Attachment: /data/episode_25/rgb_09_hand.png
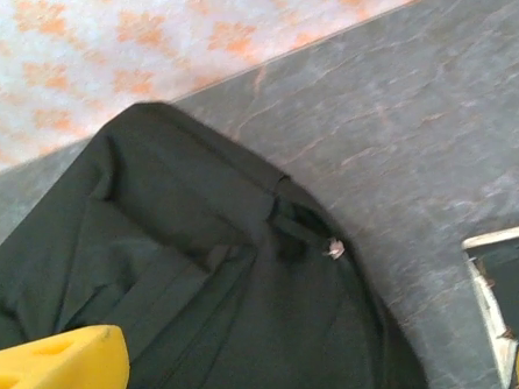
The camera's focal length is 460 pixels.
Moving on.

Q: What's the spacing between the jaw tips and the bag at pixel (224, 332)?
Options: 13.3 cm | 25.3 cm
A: 25.3 cm
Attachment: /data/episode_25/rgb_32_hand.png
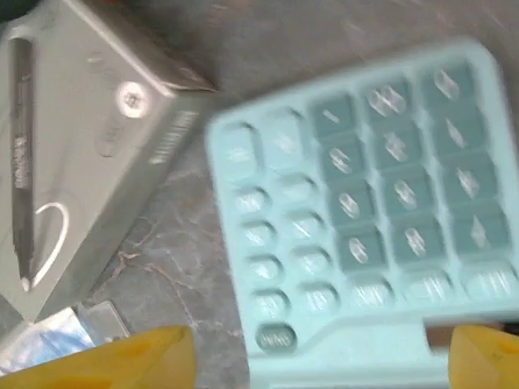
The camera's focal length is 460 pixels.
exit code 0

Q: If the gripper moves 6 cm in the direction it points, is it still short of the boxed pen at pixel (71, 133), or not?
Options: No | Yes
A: Yes
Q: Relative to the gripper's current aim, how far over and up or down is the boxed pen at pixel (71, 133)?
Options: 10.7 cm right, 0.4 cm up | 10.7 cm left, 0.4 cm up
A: 10.7 cm left, 0.4 cm up
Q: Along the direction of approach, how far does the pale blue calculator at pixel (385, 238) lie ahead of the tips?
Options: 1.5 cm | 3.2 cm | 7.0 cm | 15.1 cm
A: 7.0 cm
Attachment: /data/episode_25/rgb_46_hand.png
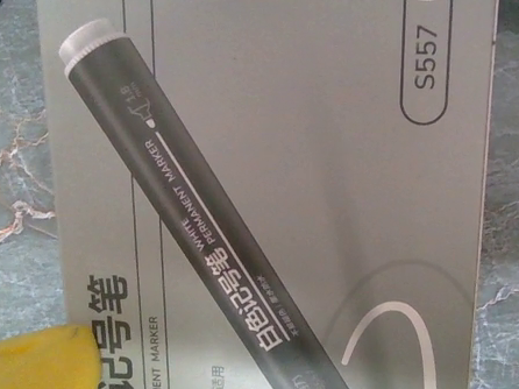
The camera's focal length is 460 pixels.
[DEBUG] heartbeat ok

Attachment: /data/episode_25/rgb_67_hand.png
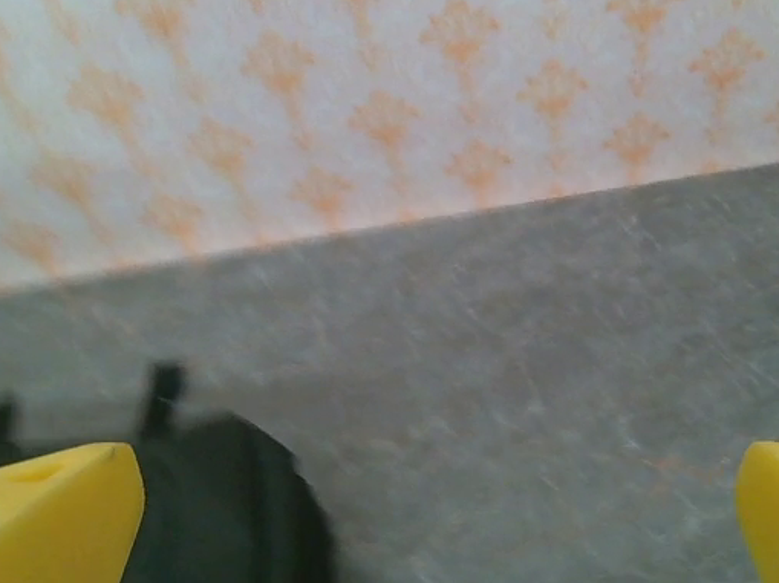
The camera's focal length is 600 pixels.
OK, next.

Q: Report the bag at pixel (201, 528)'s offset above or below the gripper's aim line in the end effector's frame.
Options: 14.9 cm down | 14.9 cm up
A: 14.9 cm down
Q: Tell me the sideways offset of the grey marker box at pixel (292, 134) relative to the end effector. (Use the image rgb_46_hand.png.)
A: 0.5 cm left.
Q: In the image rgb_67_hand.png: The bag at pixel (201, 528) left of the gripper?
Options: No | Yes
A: Yes
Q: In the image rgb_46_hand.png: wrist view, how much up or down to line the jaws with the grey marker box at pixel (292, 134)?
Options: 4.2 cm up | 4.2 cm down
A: 4.2 cm up
